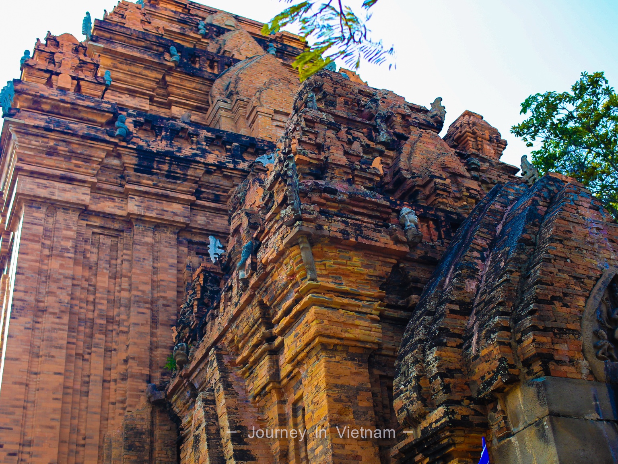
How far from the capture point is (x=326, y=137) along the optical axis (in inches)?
456

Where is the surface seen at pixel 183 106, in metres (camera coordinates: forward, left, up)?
(23.94, 4.12, 4.12)

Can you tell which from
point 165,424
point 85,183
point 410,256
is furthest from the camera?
point 85,183

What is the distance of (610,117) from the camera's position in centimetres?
1419

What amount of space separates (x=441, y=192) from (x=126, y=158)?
873cm

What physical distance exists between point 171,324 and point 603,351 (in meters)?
10.5

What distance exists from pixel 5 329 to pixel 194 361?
15.0ft

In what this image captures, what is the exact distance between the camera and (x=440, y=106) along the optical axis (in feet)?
48.2

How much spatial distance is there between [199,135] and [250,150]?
4.77 feet

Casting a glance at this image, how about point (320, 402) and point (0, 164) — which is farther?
point (0, 164)

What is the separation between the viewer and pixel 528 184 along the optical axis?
10982 mm

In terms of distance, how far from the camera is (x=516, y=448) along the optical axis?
24.3 ft

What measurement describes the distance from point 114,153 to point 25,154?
2.09 meters

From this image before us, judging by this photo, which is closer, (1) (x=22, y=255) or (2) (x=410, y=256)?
(2) (x=410, y=256)

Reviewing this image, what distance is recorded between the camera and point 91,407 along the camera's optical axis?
14.5 m

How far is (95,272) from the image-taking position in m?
16.3

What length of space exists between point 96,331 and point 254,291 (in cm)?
581

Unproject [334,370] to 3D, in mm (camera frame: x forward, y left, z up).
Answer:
(9270, -322, -1770)

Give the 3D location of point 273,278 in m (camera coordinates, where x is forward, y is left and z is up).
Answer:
(10.56, 0.51, -0.68)

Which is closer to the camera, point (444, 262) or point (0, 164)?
point (444, 262)

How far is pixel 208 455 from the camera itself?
429 inches

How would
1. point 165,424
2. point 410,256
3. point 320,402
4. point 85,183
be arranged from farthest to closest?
point 85,183, point 165,424, point 410,256, point 320,402

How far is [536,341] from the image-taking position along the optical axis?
7.48 m
